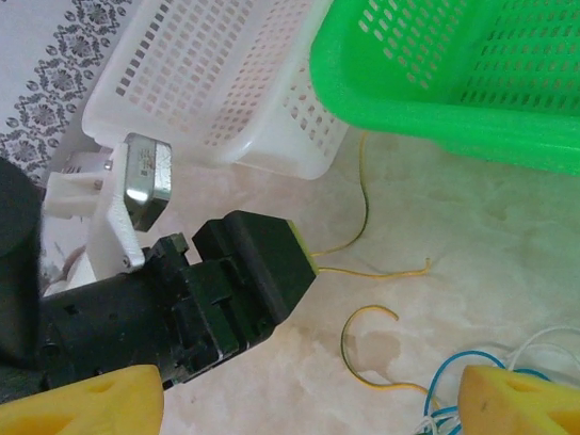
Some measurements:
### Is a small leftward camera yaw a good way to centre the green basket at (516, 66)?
no

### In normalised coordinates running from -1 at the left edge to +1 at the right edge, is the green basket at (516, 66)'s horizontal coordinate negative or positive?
positive

